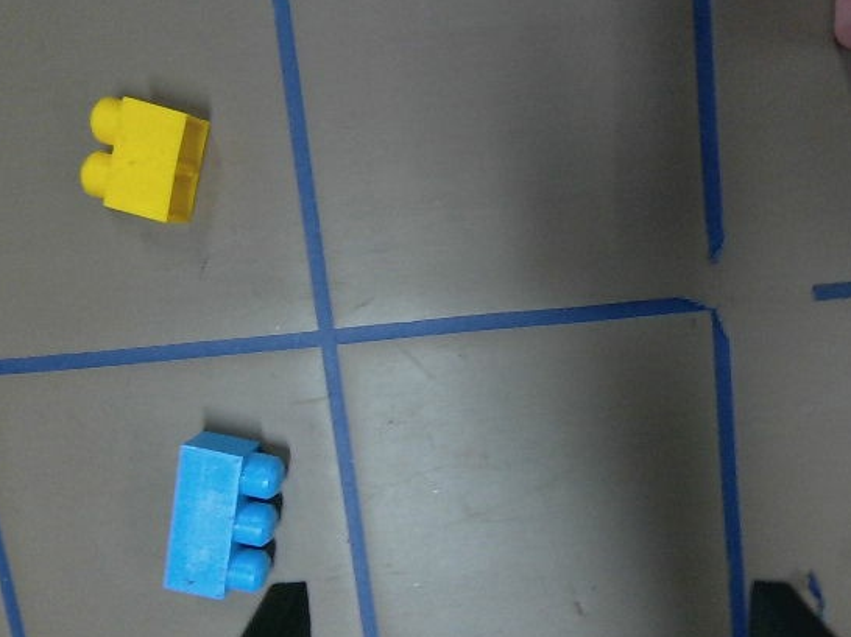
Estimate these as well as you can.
How much jaw opening does the block at (222,527) require?
=> About 2.4 inches across.
So how long's the block at (222,527)?
=> My estimate is 3.9 inches.
